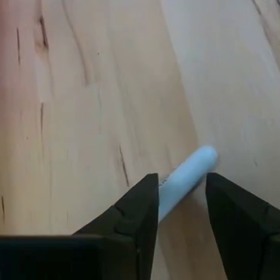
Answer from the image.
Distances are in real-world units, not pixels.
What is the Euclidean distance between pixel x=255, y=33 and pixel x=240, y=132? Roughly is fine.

0.04 meters

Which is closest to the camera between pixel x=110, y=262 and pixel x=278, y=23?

pixel x=110, y=262

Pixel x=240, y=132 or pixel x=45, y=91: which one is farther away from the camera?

pixel x=45, y=91

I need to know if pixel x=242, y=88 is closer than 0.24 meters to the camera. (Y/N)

Y

